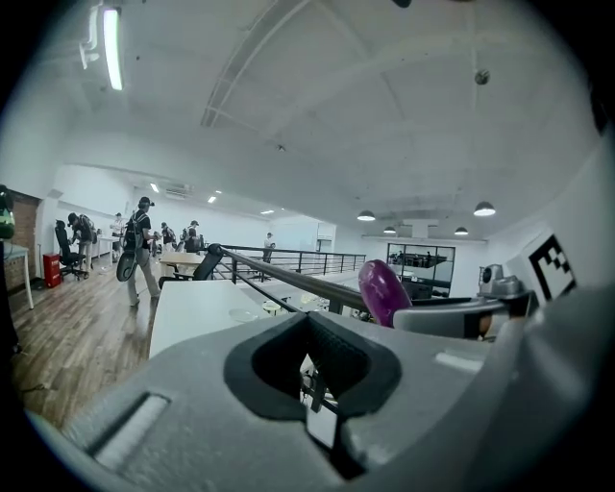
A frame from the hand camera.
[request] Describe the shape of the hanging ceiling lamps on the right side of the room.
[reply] The hanging lamps have rounded, dome-shaped shades.
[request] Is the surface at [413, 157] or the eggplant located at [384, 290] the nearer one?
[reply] the eggplant located at [384, 290]
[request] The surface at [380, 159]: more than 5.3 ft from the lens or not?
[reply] yes
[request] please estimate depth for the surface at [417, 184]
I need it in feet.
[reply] 12.8 ft
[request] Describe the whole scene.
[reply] The camera looks out over a large, bright room with white walls, a white ceiling and a wood-look floor. Several people, some wearing caps and backpacks, stand on the left near desks and chairs, and a dark railing runs through the middle. Grey gripper parts fill the foreground, and a black-and-white square marker is on the right.
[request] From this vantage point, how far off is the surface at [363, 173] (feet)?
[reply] 12.8 ft
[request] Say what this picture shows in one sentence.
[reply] A fisheye view from a gripper shows a bright, white-walled workspace with several people standing on a wooden floor and a shiny purple object near the gripper.
